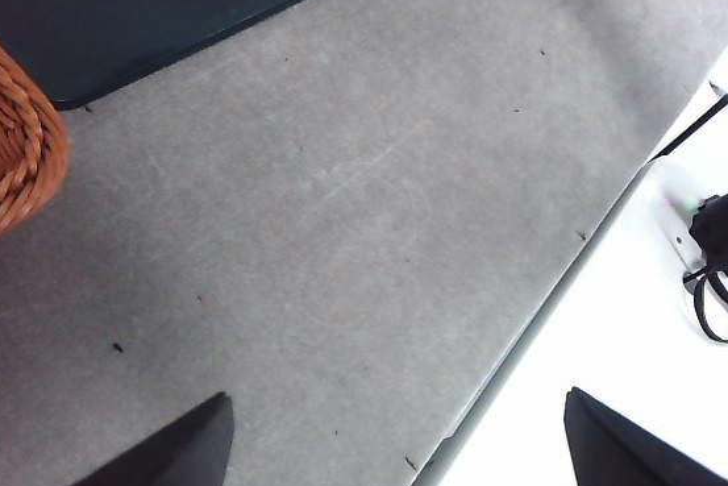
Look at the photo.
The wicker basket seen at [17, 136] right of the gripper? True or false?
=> false
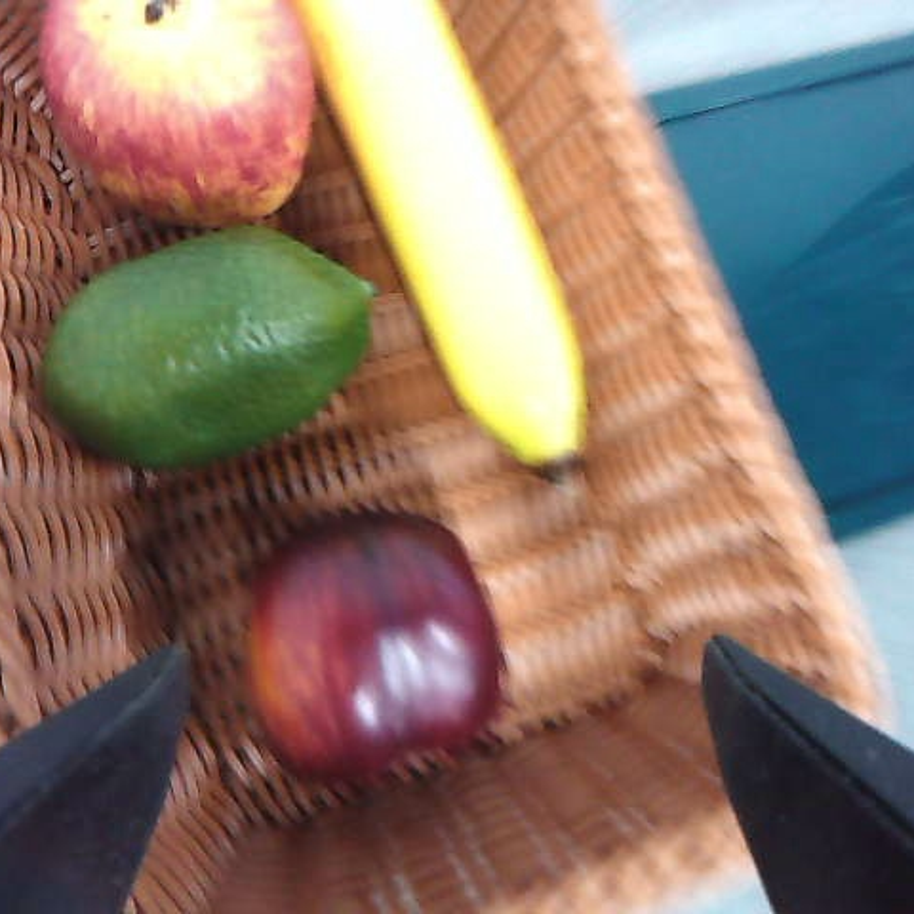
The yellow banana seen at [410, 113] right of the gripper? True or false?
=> false
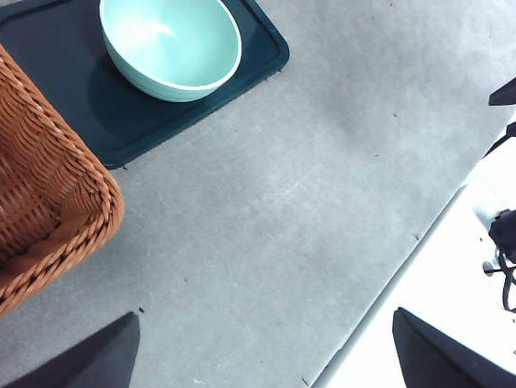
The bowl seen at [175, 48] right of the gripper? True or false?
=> false
